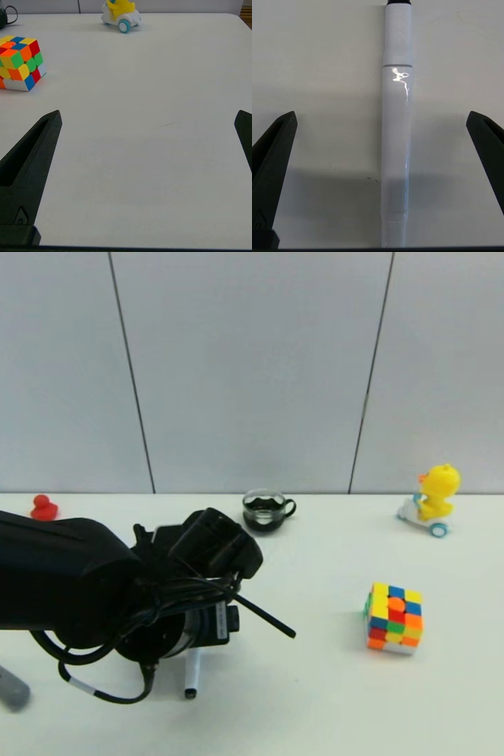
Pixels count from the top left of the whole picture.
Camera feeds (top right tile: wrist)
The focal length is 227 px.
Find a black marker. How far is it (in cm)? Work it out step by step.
Location: (396, 140)
Edge pixels: (381, 123), (411, 123)
Span in pixels = 411 − 381 = 30 px
True span ≈ 1.7 cm
Depth = focal length × true span ÷ span in pixels = 227 × 1.7 ÷ 30 = 12.9 cm
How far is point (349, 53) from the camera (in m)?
0.133
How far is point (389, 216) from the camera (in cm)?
13.0
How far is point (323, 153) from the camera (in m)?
0.137
